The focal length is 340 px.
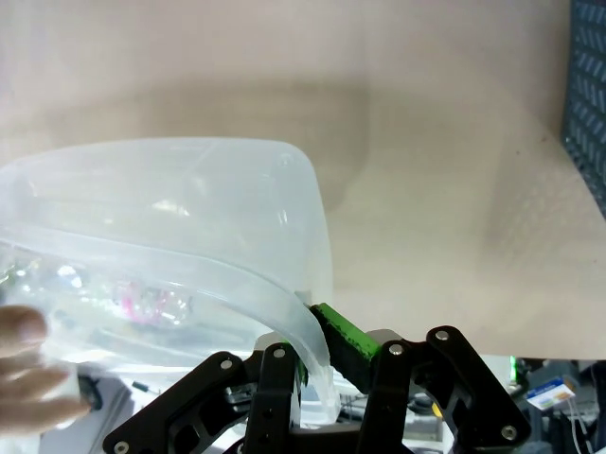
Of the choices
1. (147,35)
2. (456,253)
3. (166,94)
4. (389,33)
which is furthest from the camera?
(456,253)

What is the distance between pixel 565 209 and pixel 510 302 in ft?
0.41

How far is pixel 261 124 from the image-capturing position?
0.855 feet

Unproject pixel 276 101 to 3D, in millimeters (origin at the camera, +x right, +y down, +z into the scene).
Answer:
(-21, -99, 245)

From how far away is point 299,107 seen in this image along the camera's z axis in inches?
9.61

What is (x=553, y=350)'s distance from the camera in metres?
0.35

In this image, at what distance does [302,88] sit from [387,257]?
0.17 metres

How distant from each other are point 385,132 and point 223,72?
131 millimetres

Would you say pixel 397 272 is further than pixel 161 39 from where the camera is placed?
Yes

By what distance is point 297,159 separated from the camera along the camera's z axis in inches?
10.39

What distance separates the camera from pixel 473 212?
0.26m

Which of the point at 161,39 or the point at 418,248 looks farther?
the point at 418,248

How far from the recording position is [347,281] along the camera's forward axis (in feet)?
1.14

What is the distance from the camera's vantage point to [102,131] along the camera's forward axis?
289mm

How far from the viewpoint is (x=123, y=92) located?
0.27m

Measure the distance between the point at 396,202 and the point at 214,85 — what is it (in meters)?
0.17

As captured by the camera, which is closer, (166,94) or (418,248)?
(166,94)

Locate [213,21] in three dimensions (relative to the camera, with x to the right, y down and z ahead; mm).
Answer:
(-66, -156, 212)

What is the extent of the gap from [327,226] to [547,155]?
19.7 centimetres

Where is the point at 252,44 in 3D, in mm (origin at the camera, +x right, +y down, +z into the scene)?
(-37, -136, 220)

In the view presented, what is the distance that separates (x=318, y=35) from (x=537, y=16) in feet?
0.50

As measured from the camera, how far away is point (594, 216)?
227mm

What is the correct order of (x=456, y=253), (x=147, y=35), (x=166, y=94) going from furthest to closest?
(x=456, y=253) > (x=166, y=94) > (x=147, y=35)
